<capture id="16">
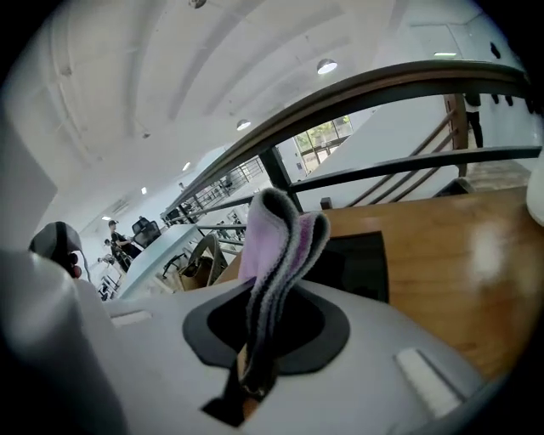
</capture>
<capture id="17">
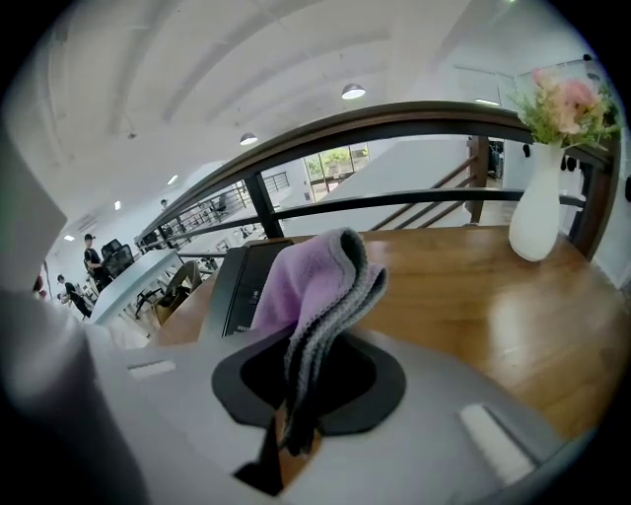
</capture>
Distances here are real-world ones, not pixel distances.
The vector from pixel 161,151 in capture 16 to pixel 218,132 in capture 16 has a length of 2.65 metres.
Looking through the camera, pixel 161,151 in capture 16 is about 3.95 metres away.
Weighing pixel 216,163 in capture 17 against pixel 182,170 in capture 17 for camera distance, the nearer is pixel 182,170 in capture 17.
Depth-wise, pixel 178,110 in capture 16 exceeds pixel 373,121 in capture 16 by 2.03 metres.
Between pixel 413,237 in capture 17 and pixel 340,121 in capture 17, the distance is 0.39 metres.
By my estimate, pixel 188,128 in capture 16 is 4.19 metres from the camera.
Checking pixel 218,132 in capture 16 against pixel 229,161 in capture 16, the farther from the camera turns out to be pixel 218,132 in capture 16.
